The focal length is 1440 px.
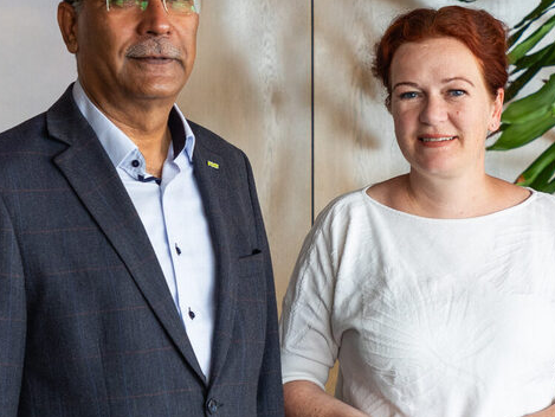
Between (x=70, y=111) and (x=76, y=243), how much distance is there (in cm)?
20

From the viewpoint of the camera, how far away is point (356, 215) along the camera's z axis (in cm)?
229

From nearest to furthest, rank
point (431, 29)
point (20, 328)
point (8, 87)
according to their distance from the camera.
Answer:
point (20, 328) < point (431, 29) < point (8, 87)

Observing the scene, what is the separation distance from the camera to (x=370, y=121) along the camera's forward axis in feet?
13.4

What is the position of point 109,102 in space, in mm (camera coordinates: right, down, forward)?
(-230, -146, 2022)

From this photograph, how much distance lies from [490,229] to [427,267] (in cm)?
12

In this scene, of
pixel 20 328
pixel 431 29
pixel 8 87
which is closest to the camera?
pixel 20 328

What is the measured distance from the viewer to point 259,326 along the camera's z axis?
2.11 metres

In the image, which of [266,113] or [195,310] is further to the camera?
[266,113]

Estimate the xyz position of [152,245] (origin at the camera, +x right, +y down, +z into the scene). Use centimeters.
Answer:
(-17, 5, 197)

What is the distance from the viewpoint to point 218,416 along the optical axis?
1.96 metres

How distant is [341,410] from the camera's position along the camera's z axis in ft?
7.22

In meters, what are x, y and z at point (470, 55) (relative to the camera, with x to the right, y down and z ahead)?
(0.30, -0.24, 2.23)

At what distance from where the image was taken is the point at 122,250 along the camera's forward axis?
1906mm

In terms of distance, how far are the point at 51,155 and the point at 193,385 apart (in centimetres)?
36

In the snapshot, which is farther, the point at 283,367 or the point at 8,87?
the point at 8,87

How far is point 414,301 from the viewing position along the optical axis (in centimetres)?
220

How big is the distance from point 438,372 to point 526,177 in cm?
187

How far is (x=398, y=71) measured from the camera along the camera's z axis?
224 cm

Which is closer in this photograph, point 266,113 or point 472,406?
point 472,406

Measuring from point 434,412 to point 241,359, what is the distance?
0.33m

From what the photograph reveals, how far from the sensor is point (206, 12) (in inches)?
147

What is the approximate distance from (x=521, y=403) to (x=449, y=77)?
0.51m
